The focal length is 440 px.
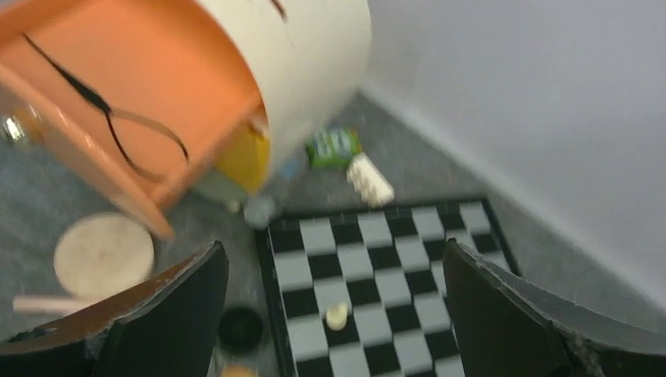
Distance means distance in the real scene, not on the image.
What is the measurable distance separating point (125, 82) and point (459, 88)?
420 mm

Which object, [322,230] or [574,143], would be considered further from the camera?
[574,143]

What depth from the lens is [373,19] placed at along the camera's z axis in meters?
0.610

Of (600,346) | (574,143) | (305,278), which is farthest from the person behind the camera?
(574,143)

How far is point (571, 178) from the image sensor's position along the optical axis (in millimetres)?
580

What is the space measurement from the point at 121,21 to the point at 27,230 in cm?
23.1

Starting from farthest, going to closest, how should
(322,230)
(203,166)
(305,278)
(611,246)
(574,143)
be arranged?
1. (611,246)
2. (574,143)
3. (322,230)
4. (305,278)
5. (203,166)

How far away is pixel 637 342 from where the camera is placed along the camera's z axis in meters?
0.064

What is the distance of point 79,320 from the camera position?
83 mm

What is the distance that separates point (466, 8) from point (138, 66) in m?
0.378

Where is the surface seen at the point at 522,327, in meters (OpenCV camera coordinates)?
(0.037, 0.027, 0.085)

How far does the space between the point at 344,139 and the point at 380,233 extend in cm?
14.0

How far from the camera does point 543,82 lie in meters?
0.527

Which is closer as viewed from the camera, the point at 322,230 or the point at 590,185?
the point at 322,230

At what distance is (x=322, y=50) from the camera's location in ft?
1.242

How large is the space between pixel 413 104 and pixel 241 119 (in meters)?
0.384

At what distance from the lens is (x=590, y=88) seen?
0.500 meters

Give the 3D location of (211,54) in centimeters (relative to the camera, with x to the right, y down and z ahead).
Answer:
(-10.1, -11.1, 37.2)

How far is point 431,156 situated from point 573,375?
1.913 feet

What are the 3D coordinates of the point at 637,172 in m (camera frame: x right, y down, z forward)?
(0.369, -0.019, 0.524)

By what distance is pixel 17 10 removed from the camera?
13.14 inches

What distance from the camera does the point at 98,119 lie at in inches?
12.94

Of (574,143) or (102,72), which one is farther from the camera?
(574,143)
